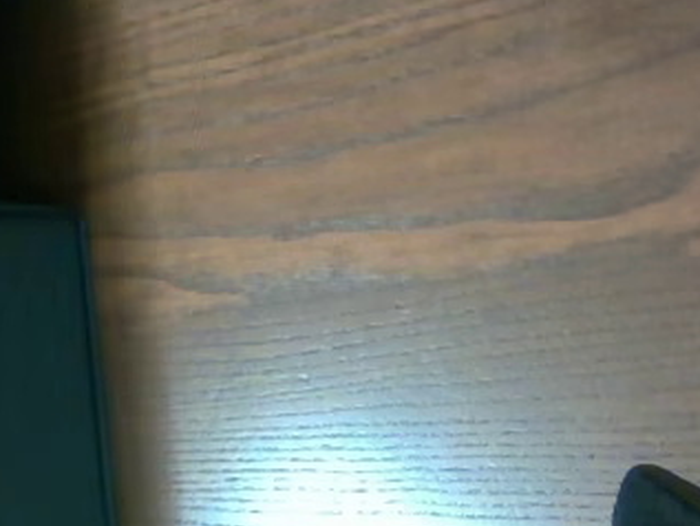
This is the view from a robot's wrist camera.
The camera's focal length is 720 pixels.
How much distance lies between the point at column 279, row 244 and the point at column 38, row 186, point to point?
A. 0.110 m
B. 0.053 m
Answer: A.
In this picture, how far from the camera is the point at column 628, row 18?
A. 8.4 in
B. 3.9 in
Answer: A.
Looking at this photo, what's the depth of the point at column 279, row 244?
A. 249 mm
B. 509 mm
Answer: A.
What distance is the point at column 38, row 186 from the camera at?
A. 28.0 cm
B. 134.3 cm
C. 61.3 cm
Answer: A.
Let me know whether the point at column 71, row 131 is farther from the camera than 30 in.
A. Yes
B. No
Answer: B.
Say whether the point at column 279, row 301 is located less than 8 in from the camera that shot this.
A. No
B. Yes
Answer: A.
